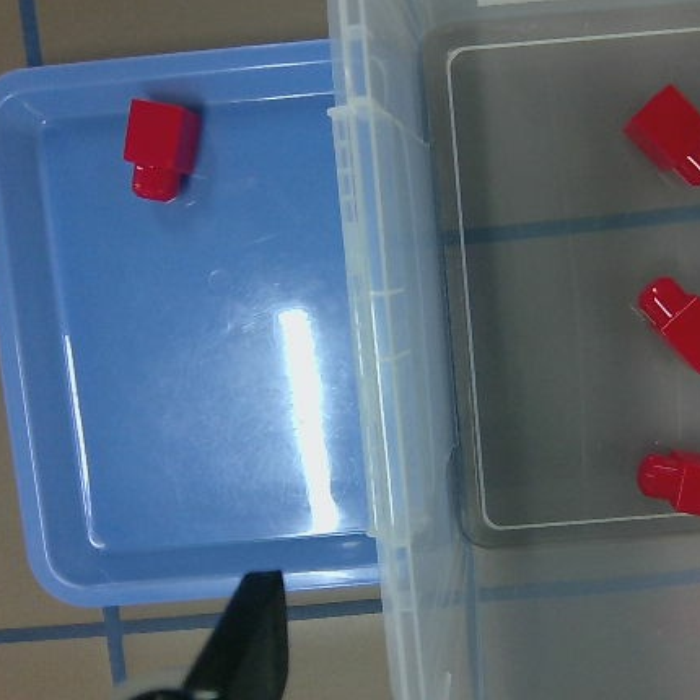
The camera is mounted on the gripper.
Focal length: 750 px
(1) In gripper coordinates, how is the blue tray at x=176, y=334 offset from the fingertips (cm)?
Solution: 19.4 left, 0.6 up, 33.0 forward
